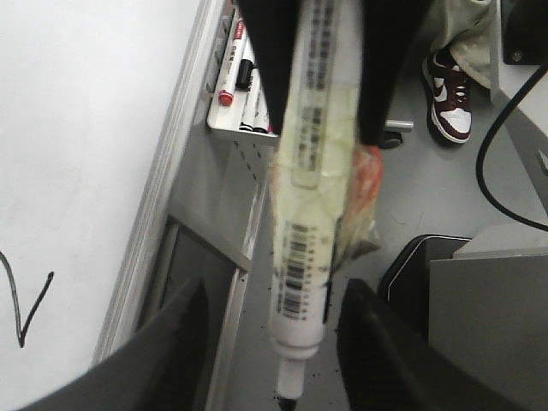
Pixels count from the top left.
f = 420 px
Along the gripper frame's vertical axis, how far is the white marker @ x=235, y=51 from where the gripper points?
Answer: 4.8 cm up.
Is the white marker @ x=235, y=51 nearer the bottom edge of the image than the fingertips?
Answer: No.
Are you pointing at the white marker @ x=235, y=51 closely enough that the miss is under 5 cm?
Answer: No.
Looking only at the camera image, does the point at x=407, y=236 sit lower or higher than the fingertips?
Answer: Higher.
